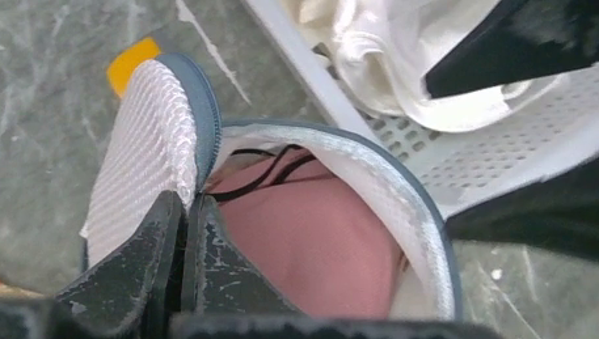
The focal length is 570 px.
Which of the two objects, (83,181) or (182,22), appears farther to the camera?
(182,22)

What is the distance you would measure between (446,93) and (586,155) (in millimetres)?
119

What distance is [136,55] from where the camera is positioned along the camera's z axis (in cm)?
37.9

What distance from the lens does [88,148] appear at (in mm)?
377

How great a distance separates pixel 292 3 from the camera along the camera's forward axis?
15.50 inches

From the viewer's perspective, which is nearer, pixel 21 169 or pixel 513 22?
pixel 513 22

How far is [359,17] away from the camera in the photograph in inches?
13.77

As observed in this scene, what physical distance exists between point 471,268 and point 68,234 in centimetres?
28.2

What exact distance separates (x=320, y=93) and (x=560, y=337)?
260 mm

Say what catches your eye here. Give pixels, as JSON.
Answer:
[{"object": "bra", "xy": [317, 229]}]

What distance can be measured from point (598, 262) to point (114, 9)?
1.117 ft

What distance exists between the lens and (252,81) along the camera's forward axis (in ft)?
1.37

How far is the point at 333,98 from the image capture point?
1.037 ft

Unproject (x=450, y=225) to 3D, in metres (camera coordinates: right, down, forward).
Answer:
(0.057, 0.021, 0.231)

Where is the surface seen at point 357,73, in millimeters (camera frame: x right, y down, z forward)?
(36, -62, 373)

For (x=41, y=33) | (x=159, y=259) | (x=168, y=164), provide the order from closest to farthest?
(x=159, y=259)
(x=168, y=164)
(x=41, y=33)

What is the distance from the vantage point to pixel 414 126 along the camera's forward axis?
17.11 inches

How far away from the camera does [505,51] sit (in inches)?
10.00
